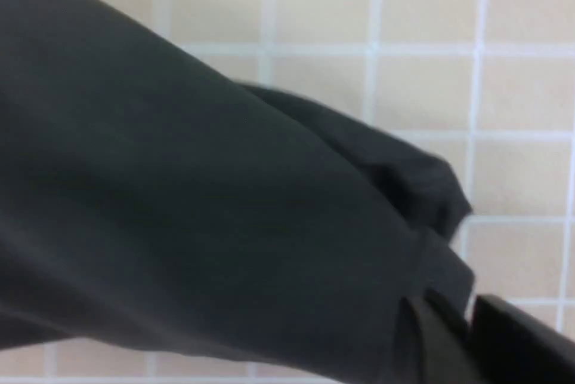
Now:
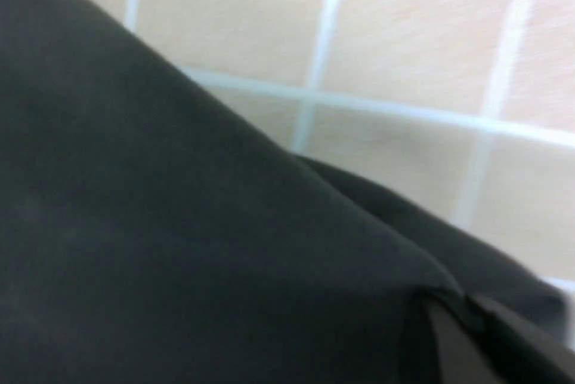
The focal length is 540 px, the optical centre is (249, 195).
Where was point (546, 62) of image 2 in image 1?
[423, 14]
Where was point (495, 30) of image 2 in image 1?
[390, 1]
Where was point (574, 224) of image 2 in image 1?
[459, 107]
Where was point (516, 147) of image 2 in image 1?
[414, 66]
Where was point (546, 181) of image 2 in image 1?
[436, 83]
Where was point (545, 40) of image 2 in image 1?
[420, 2]
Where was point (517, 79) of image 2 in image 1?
[408, 27]
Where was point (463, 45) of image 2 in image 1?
[373, 13]
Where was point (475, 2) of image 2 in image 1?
out of view
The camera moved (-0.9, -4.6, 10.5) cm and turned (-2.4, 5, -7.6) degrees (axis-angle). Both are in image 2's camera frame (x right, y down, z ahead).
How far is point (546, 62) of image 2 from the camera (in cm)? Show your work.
Match in image 1: (423, 14)
Lens distortion: small
Corrected for the turn = (423, 14) rotated by (2.4, -5, 7.6) degrees = (398, 15)
Shift in x = 398 − 546 = -148 px
Pixels from centre = 398 − 249 = 149 px
Depth = (focal length × move right − pixels from centre × move ahead) ÷ shift = (540 × (-0.9) − 149 × 10.5) ÷ (-148) = (-486 − 1564.5) ÷ (-148) = -2050.5 ÷ (-148) = 13.9 cm
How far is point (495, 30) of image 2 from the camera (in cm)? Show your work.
Match in image 1: (390, 1)
Lens distortion: small
Corrected for the turn = (390, 1) rotated by (2.4, -5, 7.6) degrees = (368, -3)
Shift in x = 368 − 495 = -127 px
Pixels from centre = 368 − 249 = 119 px
Depth = (focal length × move right − pixels from centre × move ahead) ÷ shift = (540 × (-0.9) − 119 × 10.5) ÷ (-127) = (-486 − 1249.5) ÷ (-127) = -1735.5 ÷ (-127) = 13.7 cm
